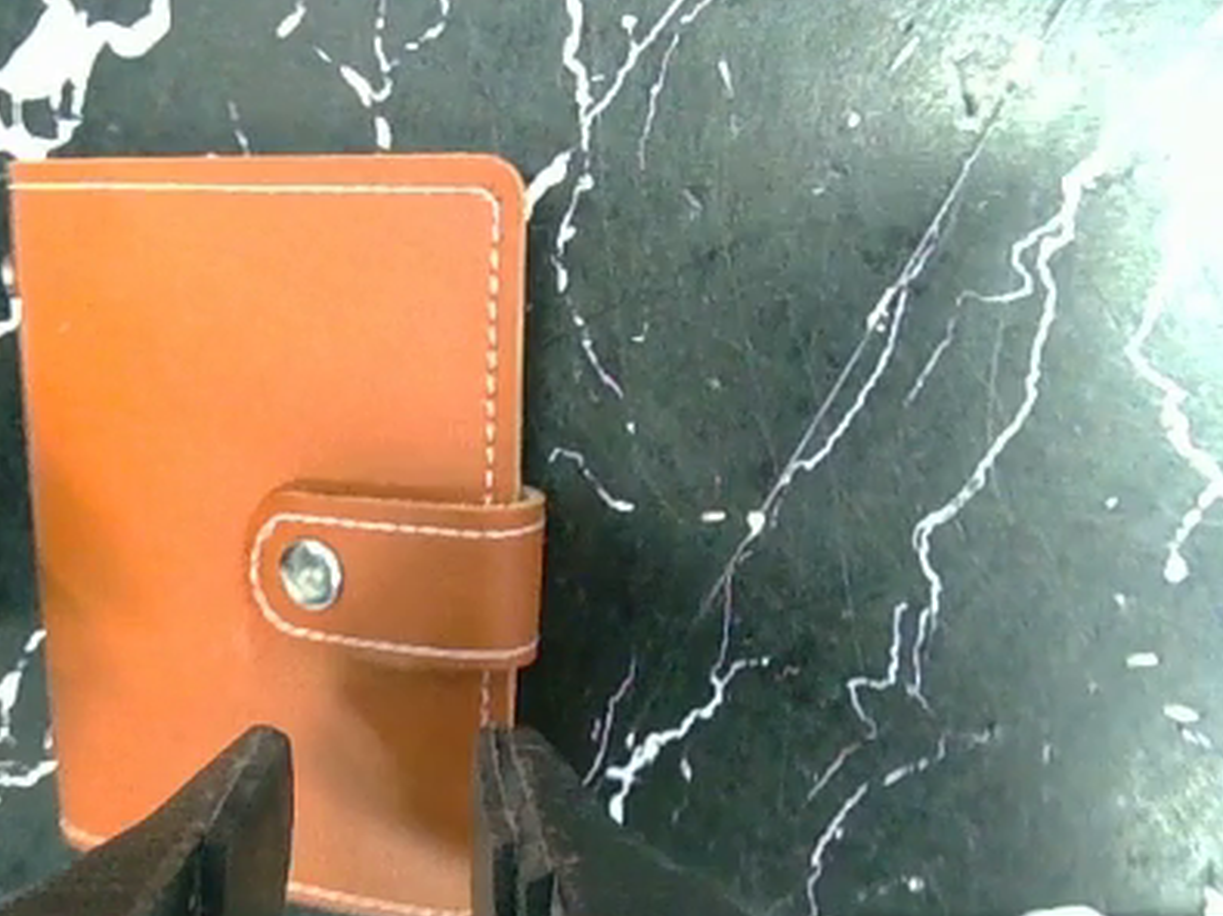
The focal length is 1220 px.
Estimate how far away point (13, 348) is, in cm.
19.3
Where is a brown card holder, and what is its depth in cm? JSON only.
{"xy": [295, 533], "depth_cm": 16.0}
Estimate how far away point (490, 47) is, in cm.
15.2
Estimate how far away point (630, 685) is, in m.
0.17
